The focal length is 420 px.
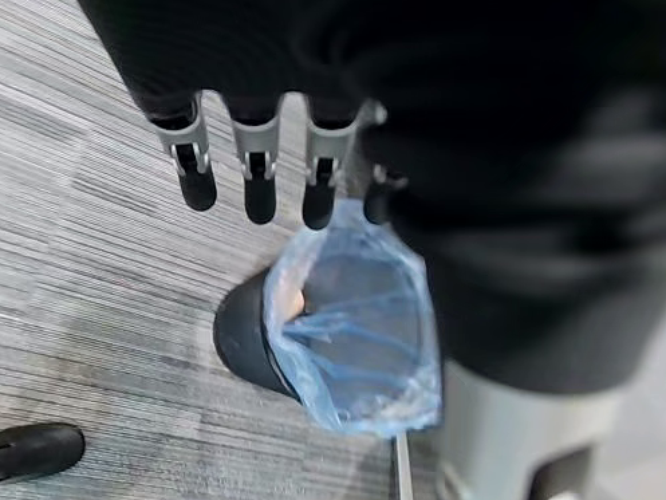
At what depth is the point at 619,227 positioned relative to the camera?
53 mm

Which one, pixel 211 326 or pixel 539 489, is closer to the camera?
pixel 539 489

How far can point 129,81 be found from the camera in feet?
0.330

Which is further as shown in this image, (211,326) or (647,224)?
(211,326)

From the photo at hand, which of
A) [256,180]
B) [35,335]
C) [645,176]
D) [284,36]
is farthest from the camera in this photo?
[35,335]

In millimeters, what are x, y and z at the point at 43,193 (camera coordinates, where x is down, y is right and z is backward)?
(-71, -368, -537)

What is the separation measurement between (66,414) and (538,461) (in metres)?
0.589

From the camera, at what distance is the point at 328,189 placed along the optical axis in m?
0.181

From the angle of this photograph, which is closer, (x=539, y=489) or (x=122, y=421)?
(x=539, y=489)

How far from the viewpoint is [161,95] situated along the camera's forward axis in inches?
4.05

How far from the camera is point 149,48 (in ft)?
0.281

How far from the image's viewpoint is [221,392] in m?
0.593

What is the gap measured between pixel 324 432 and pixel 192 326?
275 mm

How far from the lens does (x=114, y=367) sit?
0.533 meters

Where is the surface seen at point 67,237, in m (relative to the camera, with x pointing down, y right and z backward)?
(-0.015, -0.341, -0.538)

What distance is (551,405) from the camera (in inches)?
2.44

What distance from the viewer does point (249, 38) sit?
78 mm

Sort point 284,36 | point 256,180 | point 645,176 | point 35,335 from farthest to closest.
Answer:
point 35,335, point 256,180, point 284,36, point 645,176

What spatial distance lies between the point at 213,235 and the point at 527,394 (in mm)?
603

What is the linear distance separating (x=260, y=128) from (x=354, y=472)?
664 millimetres

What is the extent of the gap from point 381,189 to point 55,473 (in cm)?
57.2

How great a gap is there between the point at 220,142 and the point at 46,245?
11.03 inches

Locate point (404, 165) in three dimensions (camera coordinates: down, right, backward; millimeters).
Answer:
(-13, 11, -65)
